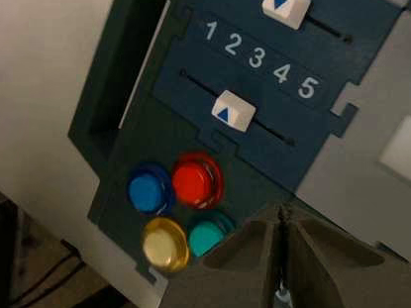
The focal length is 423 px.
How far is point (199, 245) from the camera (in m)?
0.230
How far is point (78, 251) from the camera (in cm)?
40.9
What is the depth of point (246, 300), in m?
0.076
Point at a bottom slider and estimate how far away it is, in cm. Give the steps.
Position in the image: (233, 111)
Edges: (215, 101), (251, 120)
Size in pixels = √((251 − 215)² + (120 − 101)²) = 41 px
Actual size ≈ 2.0 cm
Depth = focal length × actual size / size in pixels = 423 × 2.0 / 41 = 20.6 cm
